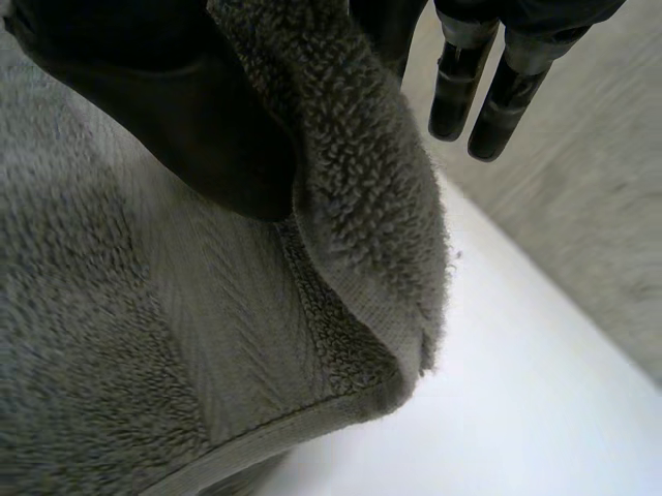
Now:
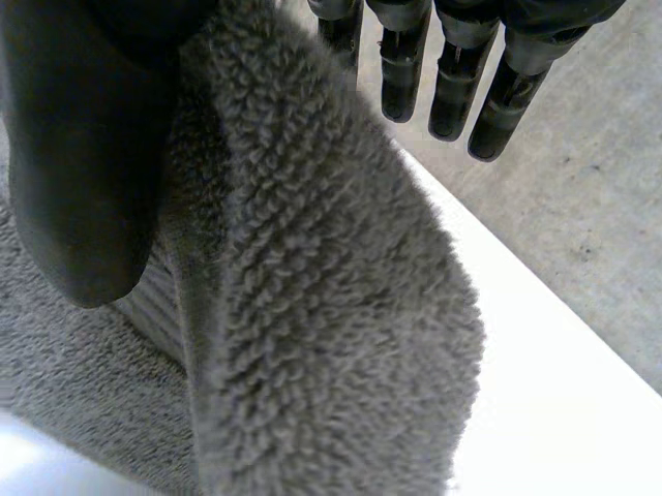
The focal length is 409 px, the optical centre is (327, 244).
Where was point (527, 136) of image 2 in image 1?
[574, 159]
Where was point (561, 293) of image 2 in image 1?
[612, 335]
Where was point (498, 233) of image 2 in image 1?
[539, 263]
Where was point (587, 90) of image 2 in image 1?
[647, 109]
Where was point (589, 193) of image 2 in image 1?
[647, 224]
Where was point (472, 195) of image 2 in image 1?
[510, 221]
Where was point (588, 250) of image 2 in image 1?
[645, 287]
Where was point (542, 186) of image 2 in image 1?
[591, 214]
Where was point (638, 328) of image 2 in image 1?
out of view
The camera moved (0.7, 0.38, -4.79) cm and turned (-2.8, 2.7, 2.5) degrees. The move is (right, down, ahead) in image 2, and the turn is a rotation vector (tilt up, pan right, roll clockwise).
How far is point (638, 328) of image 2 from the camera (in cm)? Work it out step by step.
Match in image 1: out of view, so can't triangulate
Estimated depth ~ 55.5 cm
